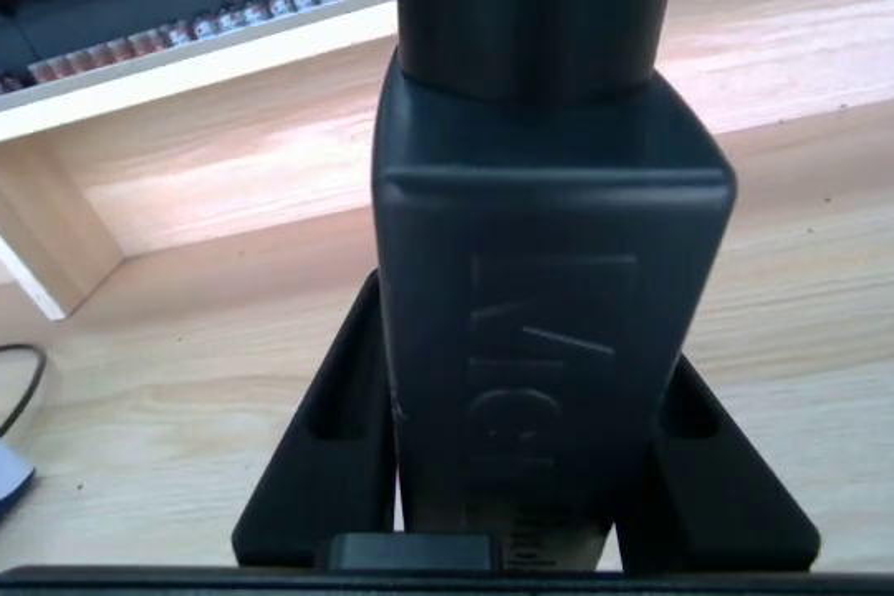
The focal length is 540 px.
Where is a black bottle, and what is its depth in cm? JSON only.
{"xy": [553, 184], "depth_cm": 5.1}
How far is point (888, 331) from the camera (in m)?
0.270
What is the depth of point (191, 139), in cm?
50.4
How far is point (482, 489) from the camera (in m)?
0.081
